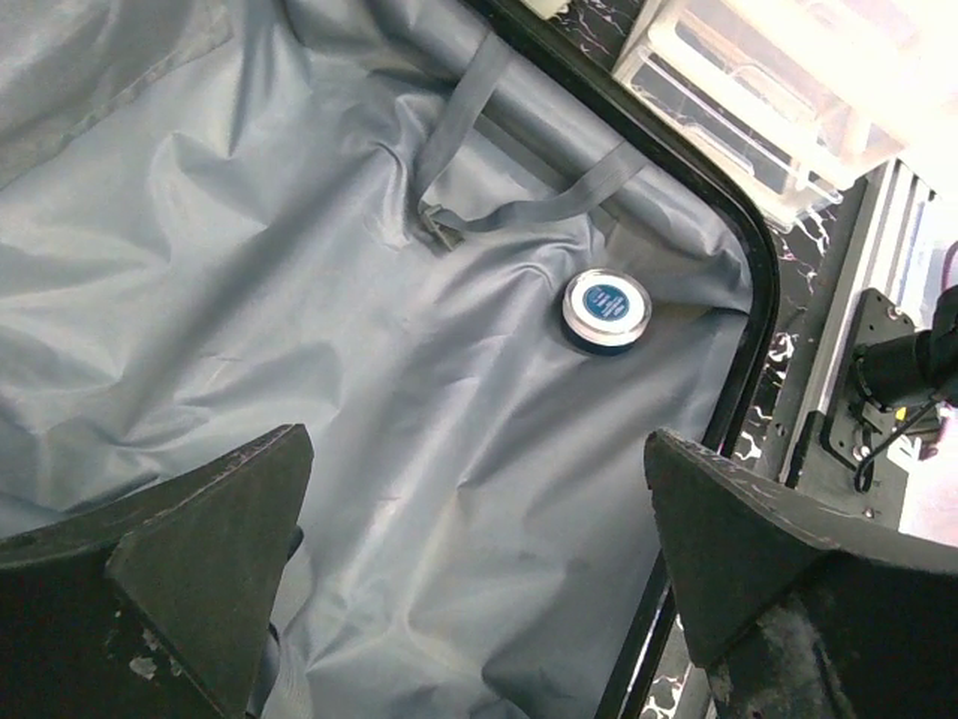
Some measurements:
The Euclidean distance from the gripper fingertips to the large hard-shell suitcase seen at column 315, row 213 is 0.294 m.
